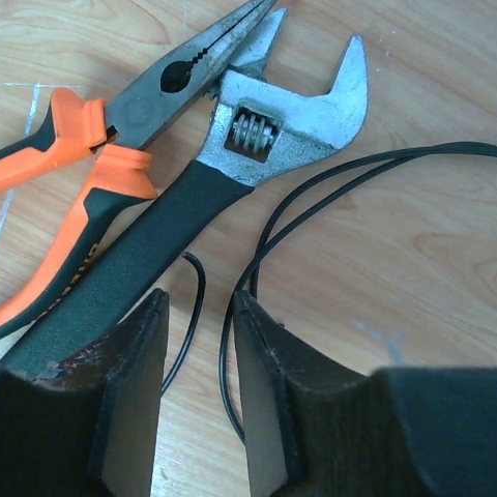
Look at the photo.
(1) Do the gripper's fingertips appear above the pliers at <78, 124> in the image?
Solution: No
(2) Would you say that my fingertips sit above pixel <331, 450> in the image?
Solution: Yes
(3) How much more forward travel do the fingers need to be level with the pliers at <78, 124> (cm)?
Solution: 3.1cm
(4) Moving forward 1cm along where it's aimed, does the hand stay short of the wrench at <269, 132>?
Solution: Yes
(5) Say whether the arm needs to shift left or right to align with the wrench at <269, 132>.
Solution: Right
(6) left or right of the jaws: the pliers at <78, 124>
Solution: Left
